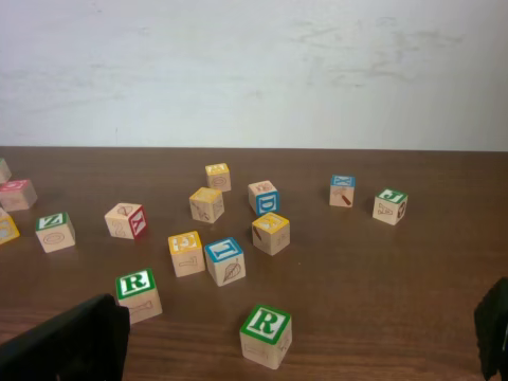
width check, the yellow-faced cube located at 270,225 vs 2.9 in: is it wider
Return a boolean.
false
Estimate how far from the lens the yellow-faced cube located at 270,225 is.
36.9 cm
